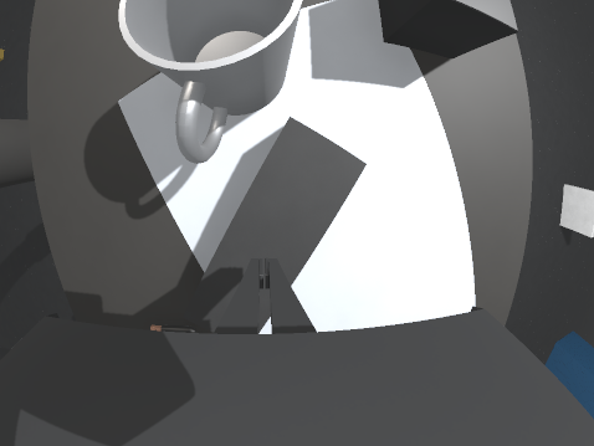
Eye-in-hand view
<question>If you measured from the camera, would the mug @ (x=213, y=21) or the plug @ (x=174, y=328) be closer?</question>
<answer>The mug, by the look of it.</answer>
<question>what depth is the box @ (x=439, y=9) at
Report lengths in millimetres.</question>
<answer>118 millimetres, roughly.</answer>
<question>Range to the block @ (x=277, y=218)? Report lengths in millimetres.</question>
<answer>Around 170 millimetres.</answer>
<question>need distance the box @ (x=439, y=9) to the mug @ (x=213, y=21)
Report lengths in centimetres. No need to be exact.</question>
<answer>Roughly 15 centimetres.</answer>
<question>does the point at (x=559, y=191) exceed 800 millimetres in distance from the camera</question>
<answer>Yes.</answer>
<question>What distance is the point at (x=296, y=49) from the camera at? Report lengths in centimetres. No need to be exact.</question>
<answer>Around 18 centimetres.</answer>
